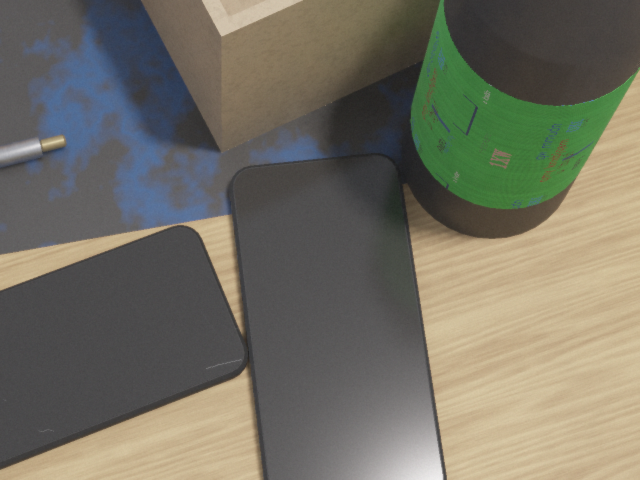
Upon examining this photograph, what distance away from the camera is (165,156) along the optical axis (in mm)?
734

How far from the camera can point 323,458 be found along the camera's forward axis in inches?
27.13

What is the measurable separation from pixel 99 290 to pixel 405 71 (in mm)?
167

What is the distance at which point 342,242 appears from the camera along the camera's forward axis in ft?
2.355

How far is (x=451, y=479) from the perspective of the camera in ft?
2.290

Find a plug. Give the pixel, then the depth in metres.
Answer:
(29, 149), 0.722 metres

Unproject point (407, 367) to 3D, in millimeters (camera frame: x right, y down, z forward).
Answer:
(36, 53, 703)

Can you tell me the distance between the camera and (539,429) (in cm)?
70.6

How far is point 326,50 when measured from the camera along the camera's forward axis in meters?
0.686

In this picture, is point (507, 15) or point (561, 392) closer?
point (507, 15)

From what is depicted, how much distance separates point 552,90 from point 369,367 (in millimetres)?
173

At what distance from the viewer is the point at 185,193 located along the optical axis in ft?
2.393

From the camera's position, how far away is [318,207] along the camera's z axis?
2.368 feet

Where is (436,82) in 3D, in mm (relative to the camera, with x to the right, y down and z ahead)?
(43, -59, 633)

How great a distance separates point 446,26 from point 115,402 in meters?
0.213

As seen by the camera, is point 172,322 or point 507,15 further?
point 172,322

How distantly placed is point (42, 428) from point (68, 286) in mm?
60

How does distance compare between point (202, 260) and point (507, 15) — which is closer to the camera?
point (507, 15)
